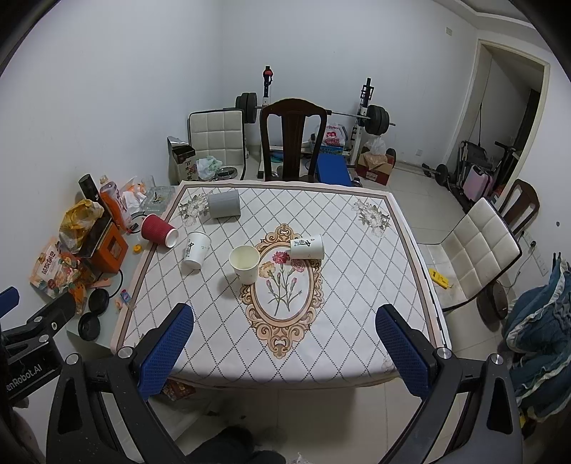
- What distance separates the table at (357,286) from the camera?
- 56.3 cm
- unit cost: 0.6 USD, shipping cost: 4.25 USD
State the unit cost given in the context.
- The unit cost is 0.6 USD.
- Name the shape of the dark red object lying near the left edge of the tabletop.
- It is roughly cylindrical, like a can lying on its side.
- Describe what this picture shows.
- A robot gripper with blue-padded fingers hovers over a table with a white grid-patterned cover holding a few cans and small blocky items, with chairs, a barbell rack and household clutter around it.
